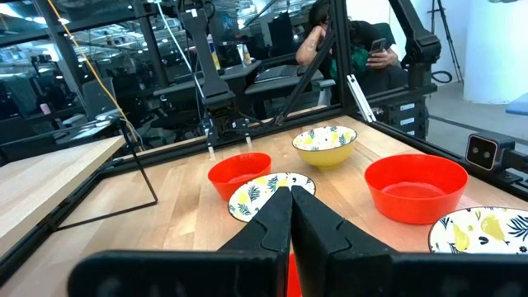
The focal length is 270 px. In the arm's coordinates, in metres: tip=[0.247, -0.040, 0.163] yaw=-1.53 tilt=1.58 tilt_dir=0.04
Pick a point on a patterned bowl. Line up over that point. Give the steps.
Patterned bowl: at (479, 230)
Going straight down, the gripper lands: below the image
Error right in the image ≈ 0.168 m
Error up in the image ≈ 0.115 m
Image right, in the arm's axes = (cos(yaw), sin(yaw)) = (cos(-1.53), sin(-1.53)) = (0.041, -0.999)
Image up, in the arm's axes = (-sin(yaw), cos(yaw)) = (0.999, 0.041)
Move = error right * image right + error up * image up = 0.168 * (0.041, -0.999) + 0.115 * (0.999, 0.041) = (0.122, -0.163) m
Target = tip + move = (0.247, -0.040) + (0.122, -0.163) = (0.369, -0.203) m
Distance to move = sqrt(0.122^2 + (-0.163)^2) = 0.204 m
Already lined up (within 0.02 m)? 0.204 >= 0.02, so no
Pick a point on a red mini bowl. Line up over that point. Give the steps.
Red mini bowl: at (417, 182)
Going straight down, the gripper lands: below the image
Error right in the image ≈ 0.183 m
Error up in the image ≈ 0.261 m
Image right, in the arm's axes = (cos(yaw), sin(yaw)) = (cos(-1.53), sin(-1.53)) = (0.041, -0.999)
Image up, in the arm's axes = (-sin(yaw), cos(yaw)) = (0.999, 0.041)
Move = error right * image right + error up * image up = 0.183 * (0.041, -0.999) + 0.261 * (0.999, 0.041) = (0.268, -0.172) m
Target = tip + move = (0.247, -0.040) + (0.268, -0.172) = (0.515, -0.212) m
Distance to move = sqrt(0.268^2 + (-0.172)^2) = 0.318 m
Already lined up (within 0.02 m)? 0.318 >= 0.02, so no
